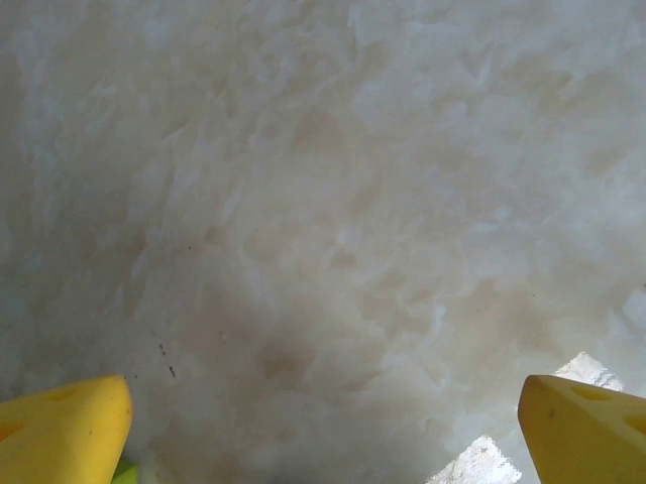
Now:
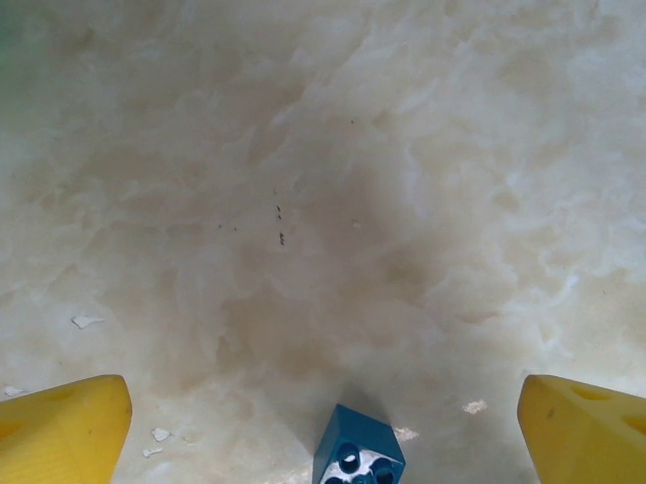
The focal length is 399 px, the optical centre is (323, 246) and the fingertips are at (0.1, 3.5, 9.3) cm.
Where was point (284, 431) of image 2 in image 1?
out of view
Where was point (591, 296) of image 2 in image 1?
[467, 320]
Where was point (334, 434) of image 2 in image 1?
out of view
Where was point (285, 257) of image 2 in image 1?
[179, 386]
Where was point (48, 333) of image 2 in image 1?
out of view
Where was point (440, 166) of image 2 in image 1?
[274, 254]
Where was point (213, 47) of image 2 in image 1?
[73, 234]
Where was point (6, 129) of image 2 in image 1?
out of view
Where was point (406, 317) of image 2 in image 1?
[296, 404]
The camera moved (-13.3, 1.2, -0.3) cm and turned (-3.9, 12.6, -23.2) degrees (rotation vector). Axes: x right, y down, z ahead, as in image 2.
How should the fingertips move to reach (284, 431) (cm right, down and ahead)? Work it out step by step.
In image 1: out of view, so can't triangulate
Estimated depth: about 20.7 cm
Right of the camera = (x - centre x) * depth / focal length = (284 - 323) * 20.7 / 399 = -2.0 cm
Down from the camera = (y - centre y) * depth / focal length = (431 - 246) * 20.7 / 399 = 9.6 cm
Offset = (right, down, depth) - fingertips = (-2.0, 9.6, 20.7) - (0.1, 3.5, 9.3) = (-2.1, 6.1, 11.4) cm
Between the fingers? no
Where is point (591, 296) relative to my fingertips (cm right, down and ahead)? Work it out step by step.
In image 1: (467, 320)
Lens distortion: small
Corrected for the turn = (467, 320) rotated by (3.9, -12.6, 23.2) degrees = (342, 321)
Parallax in x = 342 - 591 = -249 px
Pixels from centre = 342 - 323 = 19 px
Depth = (focal length * move right - pixels from centre * move ahead) / parallax = (399 * (-13.3) - 19 * (-0.3)) / (-249) = (-5306.7 - (-5.7)) / (-249) = -5301 / (-249) = 21.3 cm
Right of the camera: about 14.6 cm
Down from the camera: about 2.7 cm
Offset = (right, down, depth) - fingertips = (14.6, 2.7, 21.3) - (0.1, 3.5, 9.3) = (14.5, -0.8, 12.0) cm
Between the fingers? no
